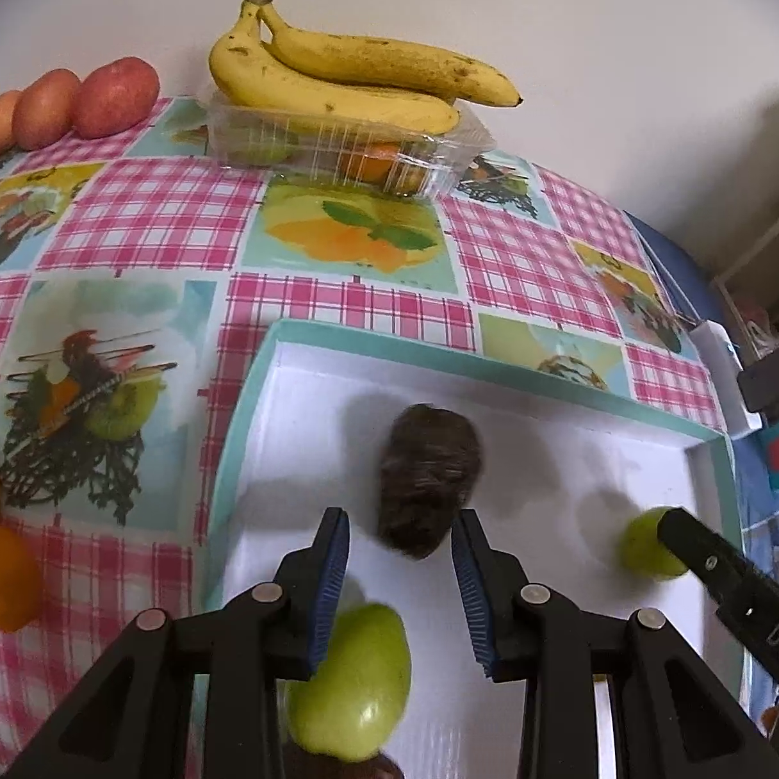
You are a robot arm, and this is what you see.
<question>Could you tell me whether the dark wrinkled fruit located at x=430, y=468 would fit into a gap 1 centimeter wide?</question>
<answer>No</answer>
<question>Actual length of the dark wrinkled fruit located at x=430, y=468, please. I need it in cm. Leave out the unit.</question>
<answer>5.4</answer>
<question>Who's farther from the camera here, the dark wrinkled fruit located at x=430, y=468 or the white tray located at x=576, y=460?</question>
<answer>white tray</answer>
